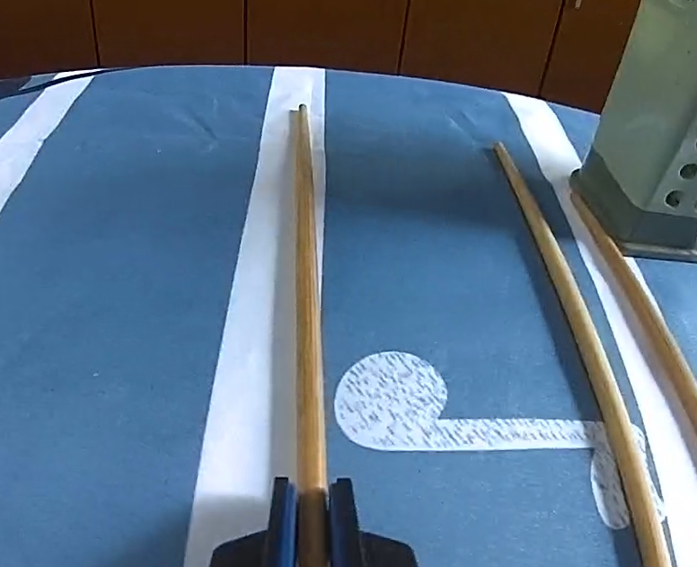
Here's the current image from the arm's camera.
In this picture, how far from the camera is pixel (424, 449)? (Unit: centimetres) About 13.9 cm.
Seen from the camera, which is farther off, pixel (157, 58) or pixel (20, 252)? Pixel (157, 58).
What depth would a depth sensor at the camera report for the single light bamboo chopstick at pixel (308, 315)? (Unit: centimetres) About 16.5 cm.
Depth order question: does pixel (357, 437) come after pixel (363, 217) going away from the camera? No.
